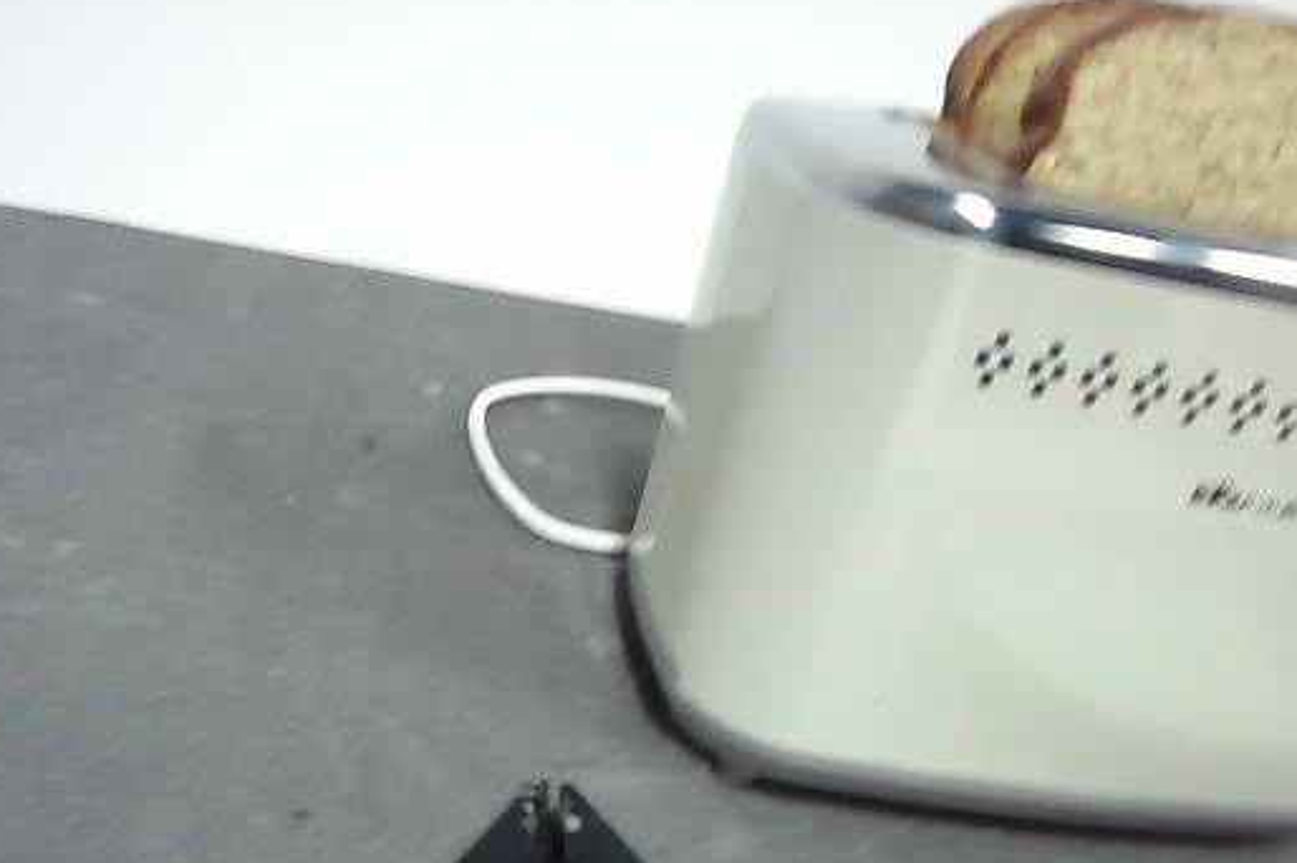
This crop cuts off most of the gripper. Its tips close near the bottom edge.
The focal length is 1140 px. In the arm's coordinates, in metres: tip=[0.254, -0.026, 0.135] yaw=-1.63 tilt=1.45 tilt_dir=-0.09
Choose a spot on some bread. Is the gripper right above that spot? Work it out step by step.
Bread: at (1177, 112)
Spot straight below the gripper: below the image
Offset right in the image ≈ 0.175 m
Offset up in the image ≈ 0.266 m
Image right, in the arm's axes = (cos(yaw), sin(yaw)) = (cos(-1.63), sin(-1.63)) = (-0.059, -0.998)
Image up, in the arm's axes = (-sin(yaw), cos(yaw)) = (0.998, -0.059)
Move = offset right · image right + offset up · image up = 0.175 · (-0.059, -0.998) + 0.266 · (0.998, -0.059) = (0.255, -0.190) m
Target = tip + move = (0.254, -0.026) + (0.255, -0.190) = (0.509, -0.216) m
Distance to move = √(0.255² + (-0.190)²) = 0.318 m
Lined up (within 0.02 m)? 0.318 ≥ 0.02, so no
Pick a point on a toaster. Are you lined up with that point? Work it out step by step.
Toaster: at (987, 533)
Spot straight below the gripper: below the image
Offset right in the image ≈ 0.120 m
Offset up in the image ≈ 0.166 m
Image right, in the arm's axes = (cos(yaw), sin(yaw)) = (cos(-1.63), sin(-1.63)) = (-0.059, -0.998)
Image up, in the arm's axes = (-sin(yaw), cos(yaw)) = (0.998, -0.059)
Move = offset right · image right + offset up · image up = 0.120 · (-0.059, -0.998) + 0.166 · (0.998, -0.059) = (0.159, -0.130) m
Target = tip + move = (0.254, -0.026) + (0.159, -0.130) = (0.413, -0.156) m
Distance to move = √(0.159² + (-0.130)²) = 0.205 m
Lined up (within 0.02 m)? 0.205 ≥ 0.02, so no
